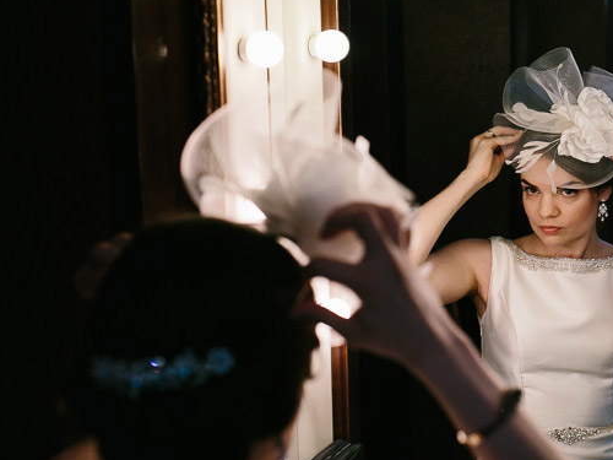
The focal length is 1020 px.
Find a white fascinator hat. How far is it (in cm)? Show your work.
Location: (286, 174)
Endpoints: (183, 152), (411, 199)
Apparent size = sqrt((411 - 183)^2 + (199 - 152)^2) = 233 px
Real size ≈ 24.1 cm
Distance from the camera = focal length * real size / apparent size = 1020 * 24.1 / 233 = 105.5 cm
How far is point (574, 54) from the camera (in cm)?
137.9
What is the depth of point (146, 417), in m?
0.979
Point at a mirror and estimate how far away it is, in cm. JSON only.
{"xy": [459, 95], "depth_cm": 143.8}
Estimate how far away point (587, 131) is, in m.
1.420
